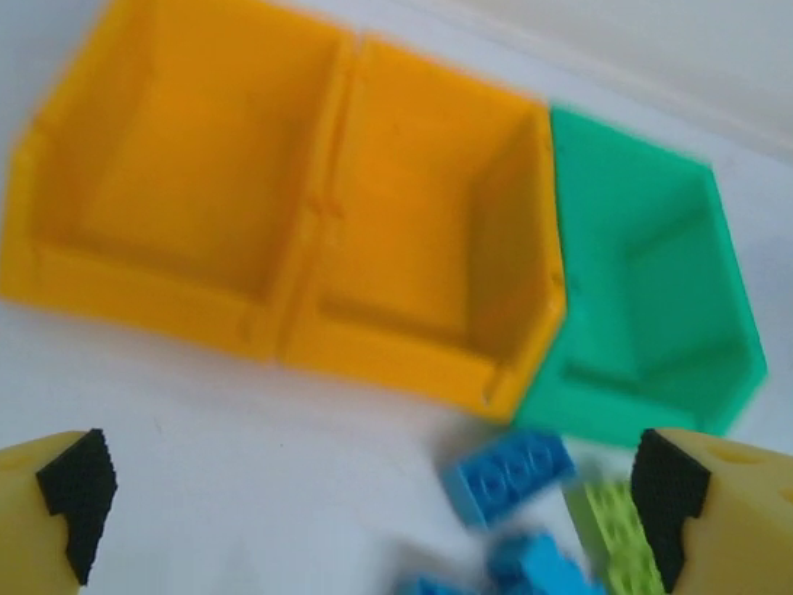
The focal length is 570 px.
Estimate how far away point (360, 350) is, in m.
0.264
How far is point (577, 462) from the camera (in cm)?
31.8
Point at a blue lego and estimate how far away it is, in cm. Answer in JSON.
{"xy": [485, 485], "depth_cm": 27.5}
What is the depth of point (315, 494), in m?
0.265
